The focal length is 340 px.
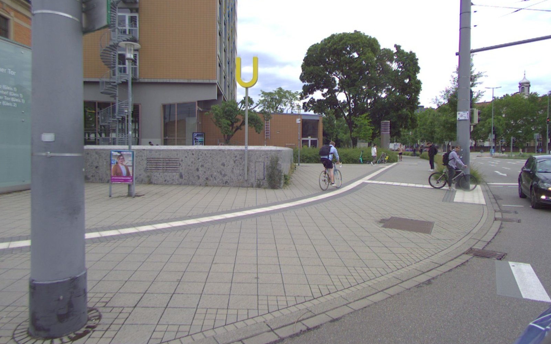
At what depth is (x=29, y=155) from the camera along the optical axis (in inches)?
402

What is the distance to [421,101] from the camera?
52306mm

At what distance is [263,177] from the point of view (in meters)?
12.0

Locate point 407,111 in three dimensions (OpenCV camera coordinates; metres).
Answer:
(18.53, -8.20, 48.41)

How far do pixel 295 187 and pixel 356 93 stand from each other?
134ft

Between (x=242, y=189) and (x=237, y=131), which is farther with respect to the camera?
(x=237, y=131)

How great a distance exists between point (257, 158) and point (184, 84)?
24.4 m

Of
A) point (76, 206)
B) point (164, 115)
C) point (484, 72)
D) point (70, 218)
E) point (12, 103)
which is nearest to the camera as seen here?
point (70, 218)

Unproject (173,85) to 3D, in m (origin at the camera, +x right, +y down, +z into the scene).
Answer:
(-10.14, -8.26, 33.36)

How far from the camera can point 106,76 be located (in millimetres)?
32545

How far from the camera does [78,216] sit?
6712 mm

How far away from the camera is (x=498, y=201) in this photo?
10.9 meters

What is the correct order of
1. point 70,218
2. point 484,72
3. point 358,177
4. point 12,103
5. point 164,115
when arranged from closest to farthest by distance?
1. point 70,218
2. point 12,103
3. point 358,177
4. point 484,72
5. point 164,115

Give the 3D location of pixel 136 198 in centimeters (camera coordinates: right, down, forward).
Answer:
(-372, 68, 907)

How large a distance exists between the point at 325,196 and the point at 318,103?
160ft

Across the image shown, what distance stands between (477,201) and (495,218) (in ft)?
7.96

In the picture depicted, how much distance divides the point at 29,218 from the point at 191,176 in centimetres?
605

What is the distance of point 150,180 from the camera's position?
12.3m

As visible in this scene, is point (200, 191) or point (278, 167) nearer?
point (200, 191)

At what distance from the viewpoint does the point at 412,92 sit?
162 ft

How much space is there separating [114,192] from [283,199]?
5.03 metres

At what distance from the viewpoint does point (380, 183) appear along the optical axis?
14.4m
